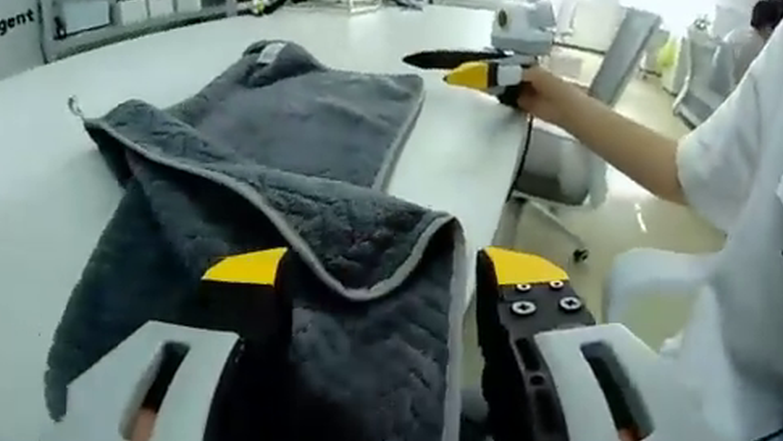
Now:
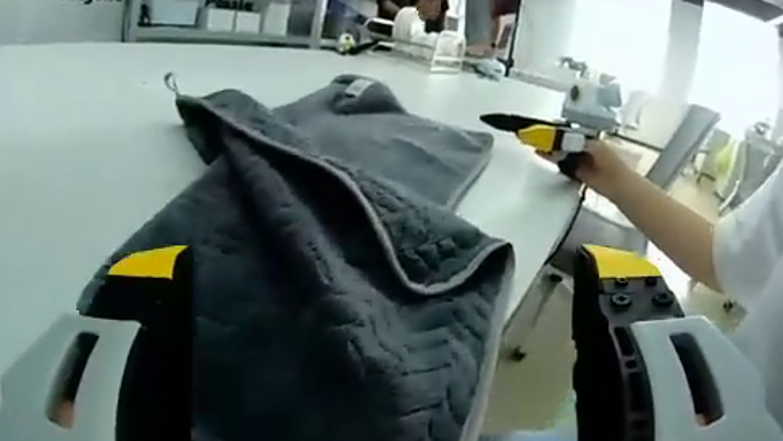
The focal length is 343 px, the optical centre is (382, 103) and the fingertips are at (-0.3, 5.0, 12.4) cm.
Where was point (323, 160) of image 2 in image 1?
[221, 173]
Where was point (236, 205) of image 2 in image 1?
[154, 239]
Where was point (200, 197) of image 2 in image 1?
[119, 239]
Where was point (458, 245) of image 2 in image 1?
[395, 230]
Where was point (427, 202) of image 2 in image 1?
[349, 190]
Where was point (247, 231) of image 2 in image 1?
[170, 269]
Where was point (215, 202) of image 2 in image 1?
[134, 240]
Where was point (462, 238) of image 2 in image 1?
[397, 222]
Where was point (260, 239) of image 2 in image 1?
[182, 278]
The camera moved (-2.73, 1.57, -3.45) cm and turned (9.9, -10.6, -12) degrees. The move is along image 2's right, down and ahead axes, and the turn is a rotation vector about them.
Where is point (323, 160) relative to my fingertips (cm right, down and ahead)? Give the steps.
Match in image 1: (221, 173)
Lens distortion: too large to triangulate
Estimated depth ≈ 20.8 cm
Right of the camera = (x - centre x) * depth / focal length = (323 - 382) * 20.8 / 343 = -3.6 cm
Down from the camera = (y - centre y) * depth / focal length = (160 - 103) * 20.8 / 343 = 3.5 cm
From the fingertips = (right, down, depth) - fingertips = (-3.6, 3.5, 20.8) - (-0.3, 5.0, 12.4) = (-3.3, -1.5, 8.4) cm
Between the fingers? no
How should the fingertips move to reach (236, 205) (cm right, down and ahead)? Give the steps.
Match in image 1: (154, 239)
Lens distortion: too large to triangulate
Estimated depth ≈ 20.2 cm
Right of the camera ≈ -9.5 cm
Down from the camera ≈ 6.7 cm
From the fingertips = (right, down, depth) - fingertips = (-9.5, 6.7, 20.2) - (-0.3, 5.0, 12.4) = (-9.2, 1.7, 7.8) cm
Between the fingers? no
